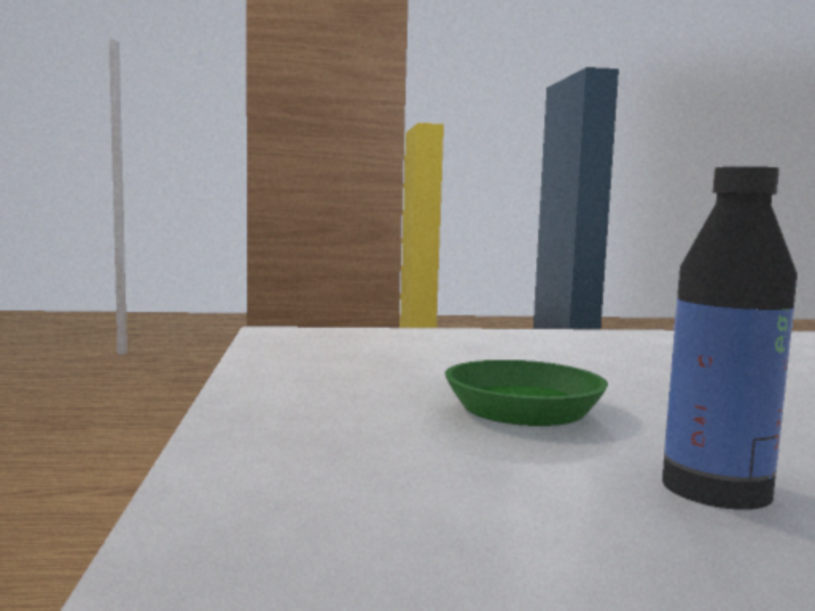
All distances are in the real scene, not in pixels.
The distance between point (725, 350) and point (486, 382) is 240 millimetres.
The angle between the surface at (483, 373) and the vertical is 31°.
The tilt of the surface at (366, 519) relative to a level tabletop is 0°.
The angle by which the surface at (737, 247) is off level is 66°.
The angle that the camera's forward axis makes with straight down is 82°.
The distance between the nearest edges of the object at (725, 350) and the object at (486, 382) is 79 millimetres.
